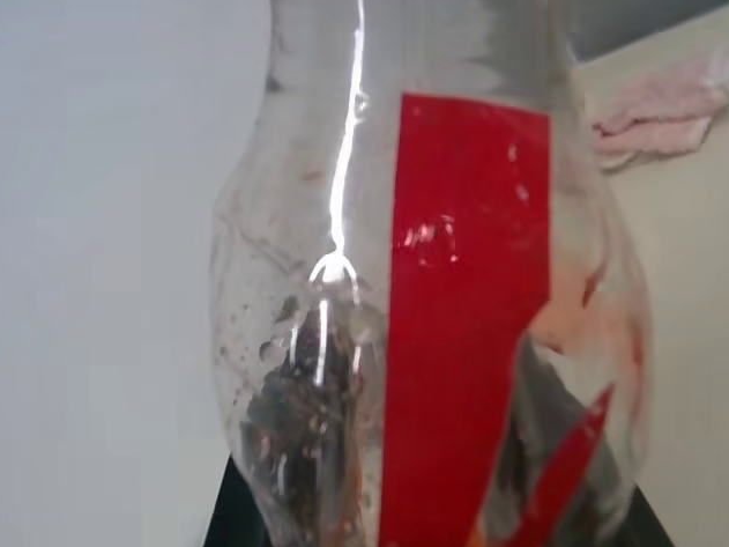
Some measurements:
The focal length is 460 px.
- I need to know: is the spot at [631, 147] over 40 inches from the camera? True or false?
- False
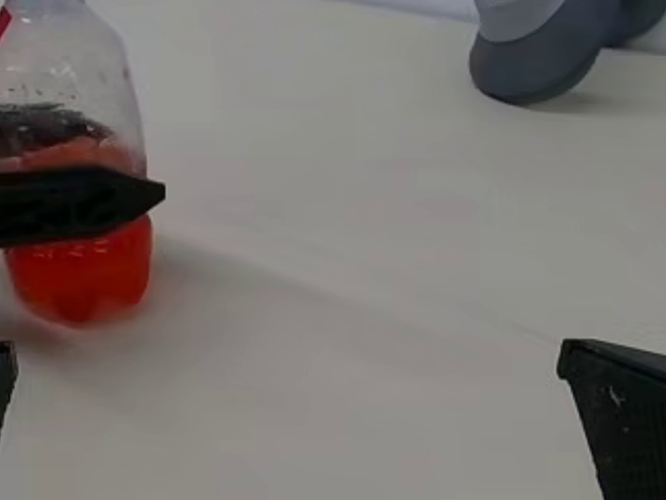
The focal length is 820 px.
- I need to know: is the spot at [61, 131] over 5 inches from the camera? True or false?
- True
